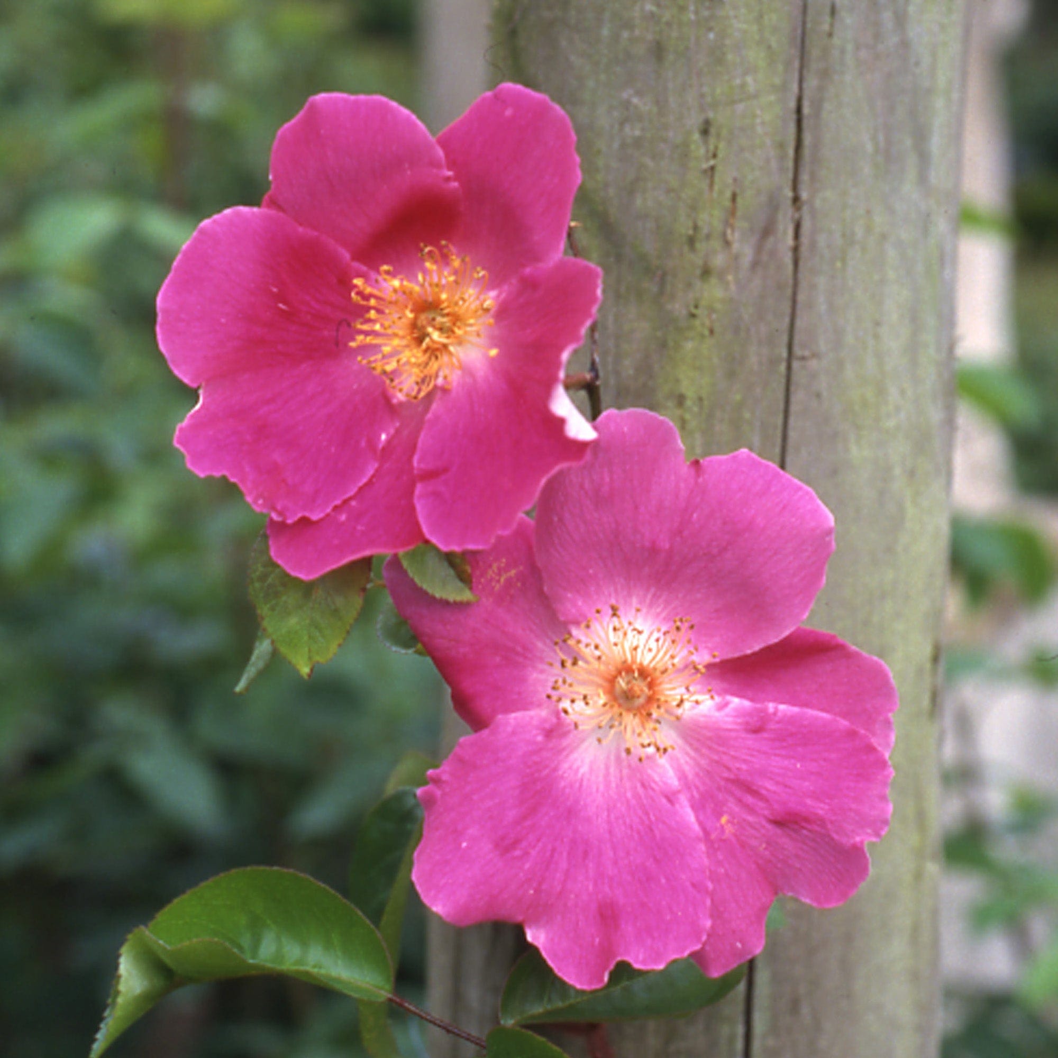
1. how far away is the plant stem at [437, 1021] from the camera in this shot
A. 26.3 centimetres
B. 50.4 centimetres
A
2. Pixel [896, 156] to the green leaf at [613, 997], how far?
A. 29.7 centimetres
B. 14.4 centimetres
B
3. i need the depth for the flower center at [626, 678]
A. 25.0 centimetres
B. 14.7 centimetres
A
